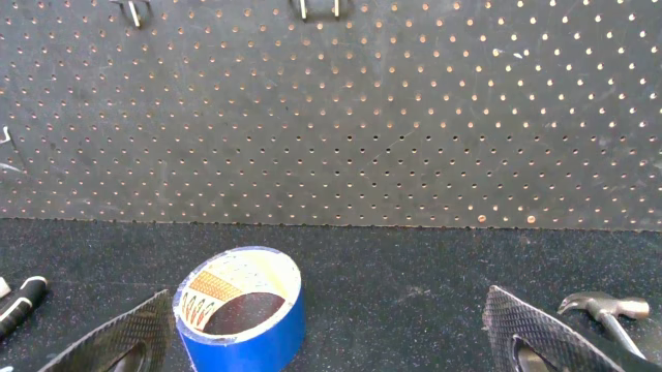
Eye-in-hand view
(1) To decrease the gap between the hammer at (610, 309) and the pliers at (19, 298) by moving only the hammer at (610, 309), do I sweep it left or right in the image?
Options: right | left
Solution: left
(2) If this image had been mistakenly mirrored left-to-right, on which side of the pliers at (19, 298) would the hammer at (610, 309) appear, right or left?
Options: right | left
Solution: left
